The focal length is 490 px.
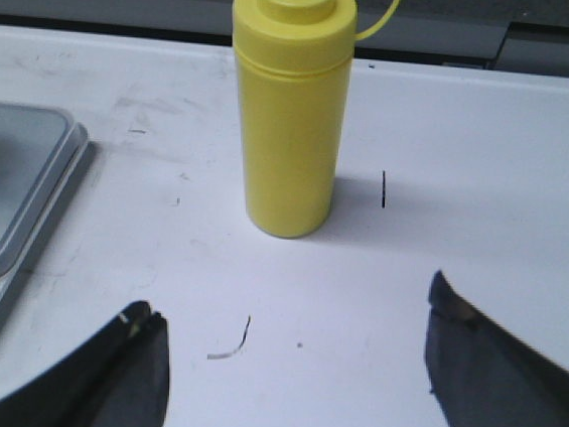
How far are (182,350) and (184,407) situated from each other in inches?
1.28

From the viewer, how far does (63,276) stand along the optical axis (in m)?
0.331

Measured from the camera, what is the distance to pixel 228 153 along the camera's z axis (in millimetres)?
400

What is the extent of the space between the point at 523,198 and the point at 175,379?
0.280 meters

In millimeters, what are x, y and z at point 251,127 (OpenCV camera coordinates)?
(-19, -48, 277)

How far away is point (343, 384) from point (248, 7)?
0.694 feet

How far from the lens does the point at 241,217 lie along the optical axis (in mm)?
363

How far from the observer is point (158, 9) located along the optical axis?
47.1cm

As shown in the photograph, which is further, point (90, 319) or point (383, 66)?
point (383, 66)

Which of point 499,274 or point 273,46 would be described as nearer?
point 273,46

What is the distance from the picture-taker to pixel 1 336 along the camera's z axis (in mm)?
305

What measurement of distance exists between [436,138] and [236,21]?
0.777ft

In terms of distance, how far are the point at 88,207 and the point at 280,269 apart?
14.9 cm

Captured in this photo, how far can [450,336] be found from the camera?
0.325 feet

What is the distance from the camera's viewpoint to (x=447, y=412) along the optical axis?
0.104m

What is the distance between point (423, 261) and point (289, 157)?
0.129 meters

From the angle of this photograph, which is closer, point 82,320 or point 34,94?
point 82,320

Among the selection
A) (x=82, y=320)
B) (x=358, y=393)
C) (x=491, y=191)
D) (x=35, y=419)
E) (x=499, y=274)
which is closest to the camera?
(x=35, y=419)

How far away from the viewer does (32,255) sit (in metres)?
0.339

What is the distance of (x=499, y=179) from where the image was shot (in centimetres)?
38.9

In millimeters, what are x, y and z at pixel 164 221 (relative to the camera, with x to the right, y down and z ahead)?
(-87, 5, 359)

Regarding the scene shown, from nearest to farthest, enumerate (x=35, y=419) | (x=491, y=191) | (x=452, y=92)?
(x=35, y=419) < (x=491, y=191) < (x=452, y=92)

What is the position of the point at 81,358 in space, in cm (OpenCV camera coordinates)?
(-3.5, 2.5, 8.7)
